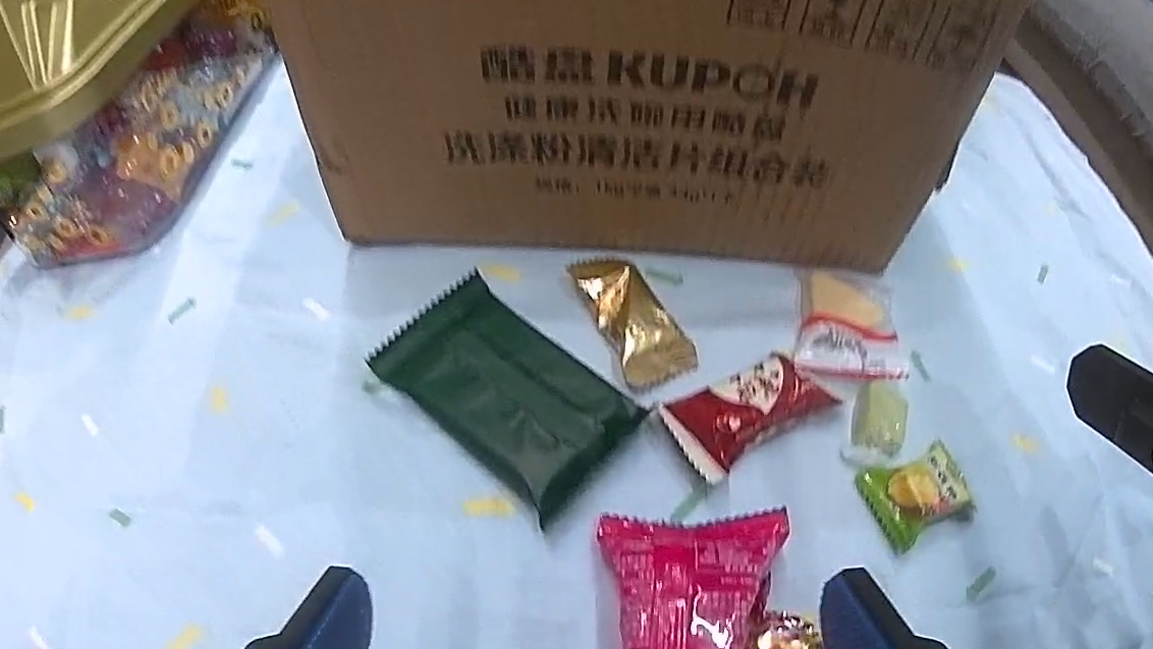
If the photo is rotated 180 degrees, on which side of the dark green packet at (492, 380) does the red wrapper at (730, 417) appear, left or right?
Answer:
Left.
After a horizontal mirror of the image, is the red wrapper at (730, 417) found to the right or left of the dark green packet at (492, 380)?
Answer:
Left.
